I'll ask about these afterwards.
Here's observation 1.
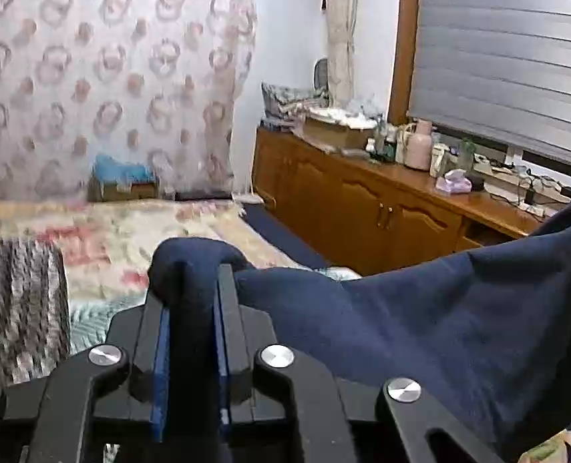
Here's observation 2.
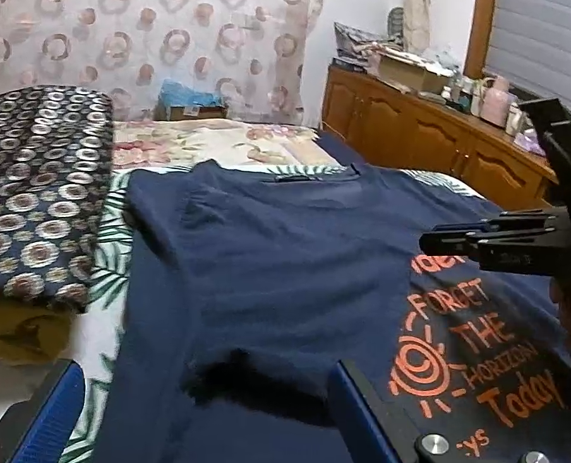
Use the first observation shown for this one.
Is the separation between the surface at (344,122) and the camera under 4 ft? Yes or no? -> No.
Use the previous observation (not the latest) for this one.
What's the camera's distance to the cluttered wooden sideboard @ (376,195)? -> Seen from the camera, the cluttered wooden sideboard @ (376,195) lies at a depth of 6 ft.
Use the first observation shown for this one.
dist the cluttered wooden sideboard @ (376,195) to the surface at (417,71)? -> From the cluttered wooden sideboard @ (376,195) to the surface at (417,71) it is 3 ft.
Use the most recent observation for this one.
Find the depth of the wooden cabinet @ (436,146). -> Judging by eye, the wooden cabinet @ (436,146) is 5 ft from the camera.
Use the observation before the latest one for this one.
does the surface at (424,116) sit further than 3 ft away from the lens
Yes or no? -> Yes.
